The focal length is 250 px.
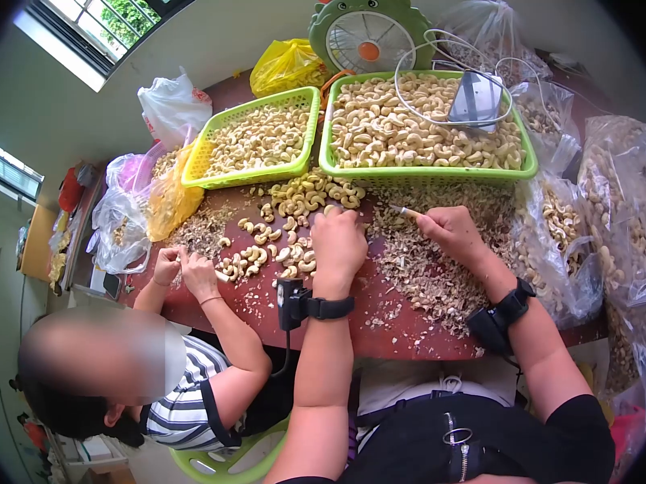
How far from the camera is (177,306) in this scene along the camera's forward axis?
1.588 feet

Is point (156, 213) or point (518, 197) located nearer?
point (518, 197)

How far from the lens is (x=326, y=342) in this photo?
0.298m

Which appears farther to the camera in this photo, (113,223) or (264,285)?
(113,223)

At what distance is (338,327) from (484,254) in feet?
0.705

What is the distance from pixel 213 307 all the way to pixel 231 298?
73 millimetres

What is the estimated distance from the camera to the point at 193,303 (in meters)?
0.464

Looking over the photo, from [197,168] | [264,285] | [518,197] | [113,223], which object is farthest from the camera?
[113,223]

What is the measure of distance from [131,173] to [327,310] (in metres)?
0.871

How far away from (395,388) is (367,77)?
0.609 m

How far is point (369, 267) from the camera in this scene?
386 mm

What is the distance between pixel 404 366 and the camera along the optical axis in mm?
420

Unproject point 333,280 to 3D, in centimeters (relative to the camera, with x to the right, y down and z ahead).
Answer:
(1.3, 4.6, 29.9)

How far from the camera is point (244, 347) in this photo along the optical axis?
361 millimetres

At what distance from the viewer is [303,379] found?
0.972 ft

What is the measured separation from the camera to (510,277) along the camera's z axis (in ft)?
0.843

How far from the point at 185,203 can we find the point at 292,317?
43.1cm

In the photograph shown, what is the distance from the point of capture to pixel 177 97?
0.634 metres

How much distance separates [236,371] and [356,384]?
0.261m

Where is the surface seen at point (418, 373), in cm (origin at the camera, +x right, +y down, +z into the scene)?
(18.8, 25.2, 40.7)

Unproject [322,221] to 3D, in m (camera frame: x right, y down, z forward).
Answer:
(0.000, -0.029, 0.348)

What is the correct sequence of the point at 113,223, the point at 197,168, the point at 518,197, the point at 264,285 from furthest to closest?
the point at 113,223 > the point at 197,168 > the point at 264,285 > the point at 518,197
